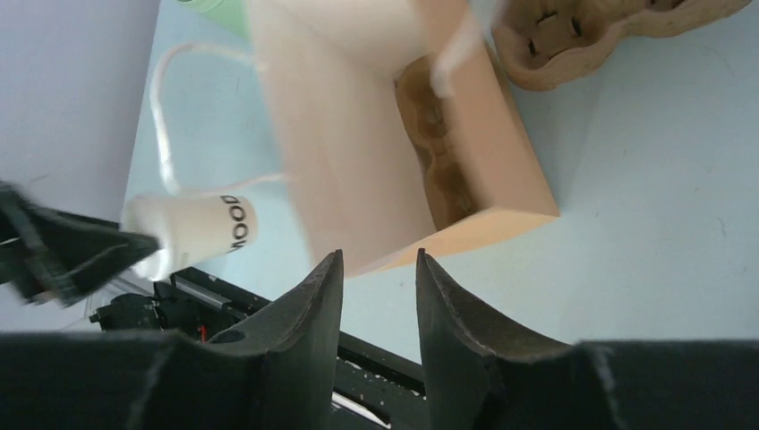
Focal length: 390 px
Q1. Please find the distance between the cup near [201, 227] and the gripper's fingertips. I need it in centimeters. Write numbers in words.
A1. Thirty centimetres.

